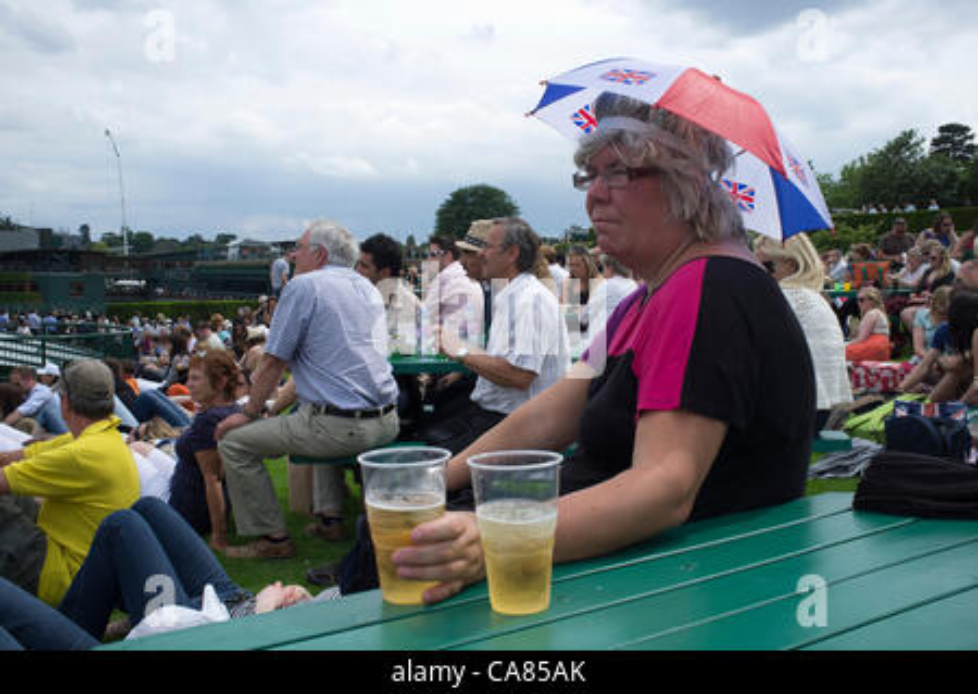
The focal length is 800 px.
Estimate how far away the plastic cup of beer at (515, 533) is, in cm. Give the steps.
Edges: (515, 451), (515, 616)
Actual size ≈ 24.3 cm
Size in pixels = 616 - 451 = 165 px
Depth = focal length × actual size / size in pixels = 800 × 24.3 / 165 = 117.8 cm
